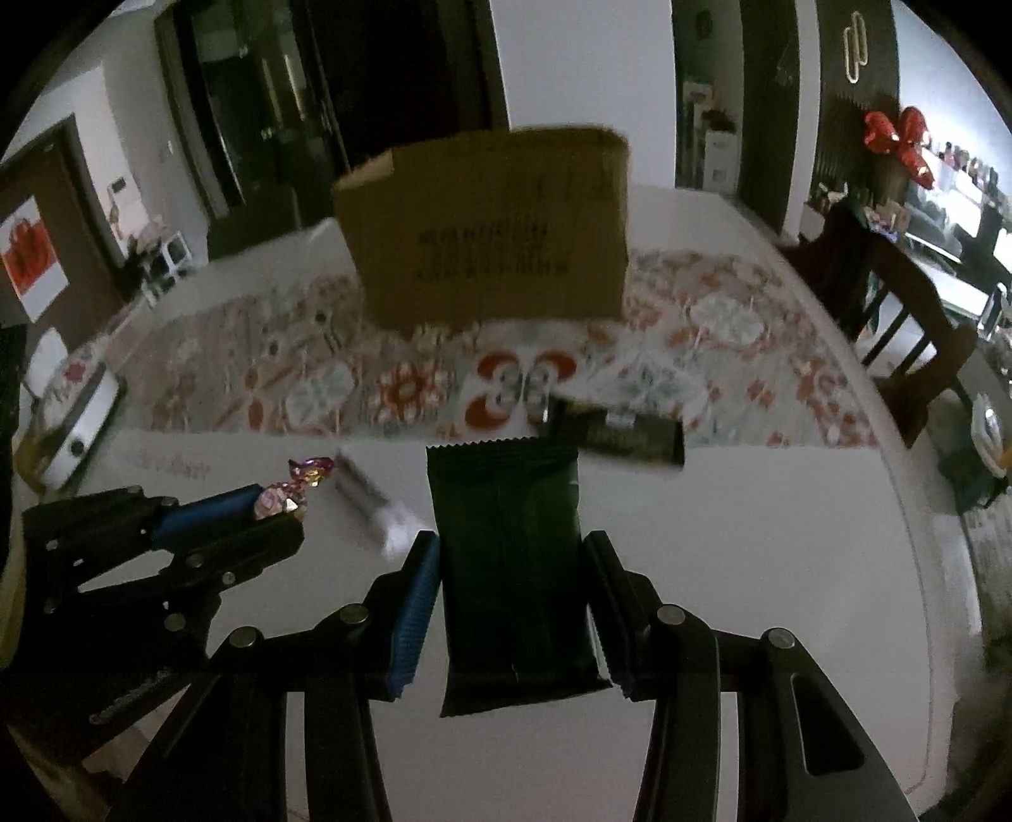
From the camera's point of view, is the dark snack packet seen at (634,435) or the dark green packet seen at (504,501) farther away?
The dark snack packet is the more distant one.
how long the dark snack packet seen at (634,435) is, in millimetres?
I make the dark snack packet seen at (634,435) about 87 millimetres.
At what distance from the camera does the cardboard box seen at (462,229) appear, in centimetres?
Its depth is about 26.2 centimetres.
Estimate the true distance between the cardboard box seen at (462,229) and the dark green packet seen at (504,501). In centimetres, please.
Approximately 22.9 centimetres.
